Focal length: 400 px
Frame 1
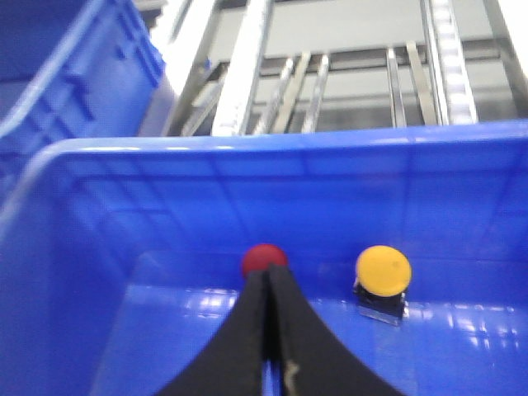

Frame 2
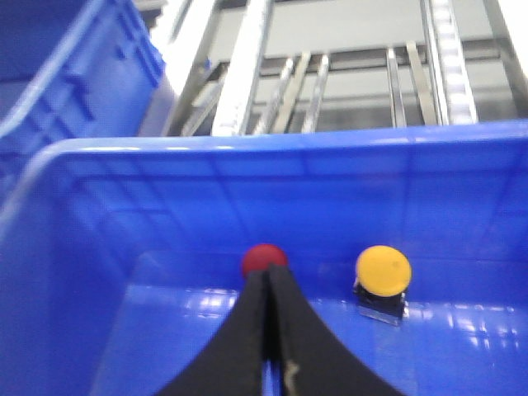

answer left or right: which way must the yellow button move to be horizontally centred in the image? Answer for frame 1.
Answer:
left
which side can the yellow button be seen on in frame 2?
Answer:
right
